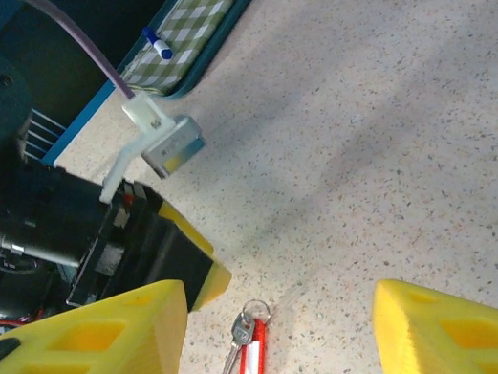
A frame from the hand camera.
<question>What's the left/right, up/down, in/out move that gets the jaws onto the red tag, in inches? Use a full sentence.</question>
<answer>The TCP reaches the red tag after a tool-frame translation of 0.7 inches to the left, 7.4 inches down and 4.9 inches forward.</answer>
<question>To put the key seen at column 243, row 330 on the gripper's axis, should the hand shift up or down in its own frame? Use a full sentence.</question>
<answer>For pointing at the key seen at column 243, row 330, the required vertical shift in the gripper's own frame is down.</answer>
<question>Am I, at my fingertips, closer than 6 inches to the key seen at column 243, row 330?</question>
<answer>No.</answer>
